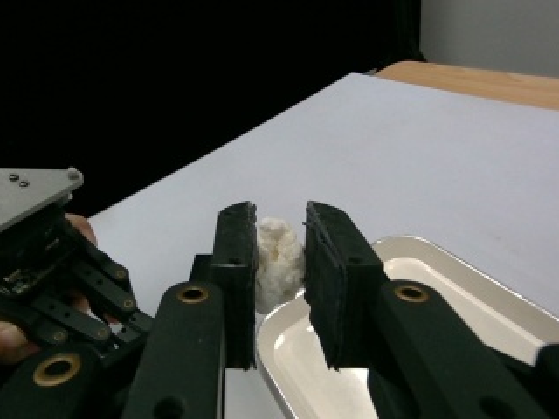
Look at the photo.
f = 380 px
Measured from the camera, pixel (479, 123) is 41.4 centimetres away.
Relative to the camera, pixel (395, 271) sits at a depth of 29.2 centimetres.
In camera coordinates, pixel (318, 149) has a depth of 47.1 centimetres.
